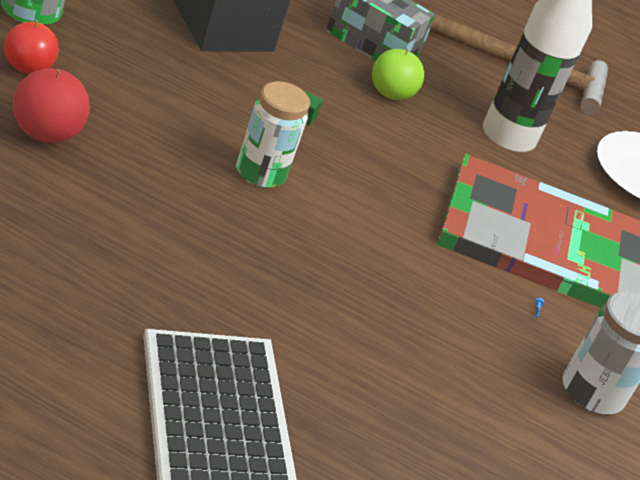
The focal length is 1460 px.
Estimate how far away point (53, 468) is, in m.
1.308
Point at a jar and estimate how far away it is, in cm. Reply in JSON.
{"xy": [273, 134], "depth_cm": 164.3}
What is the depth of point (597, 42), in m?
2.193
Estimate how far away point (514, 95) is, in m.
1.863
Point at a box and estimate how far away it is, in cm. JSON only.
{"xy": [380, 25], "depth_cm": 194.6}
